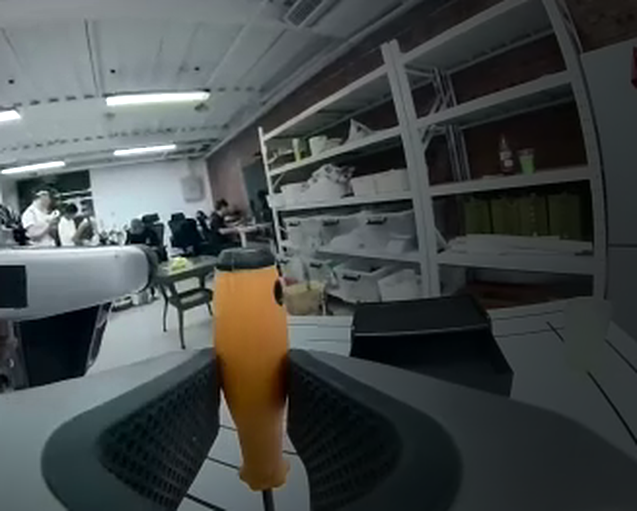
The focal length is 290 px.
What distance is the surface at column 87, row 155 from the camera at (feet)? 13.2 ft
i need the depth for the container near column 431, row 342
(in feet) 1.8 ft
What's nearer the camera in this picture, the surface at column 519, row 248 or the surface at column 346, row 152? the surface at column 519, row 248
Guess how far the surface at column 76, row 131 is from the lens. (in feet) 11.8 ft
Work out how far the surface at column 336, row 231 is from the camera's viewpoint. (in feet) 8.4 ft
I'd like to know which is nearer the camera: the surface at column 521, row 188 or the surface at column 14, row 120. the surface at column 521, row 188
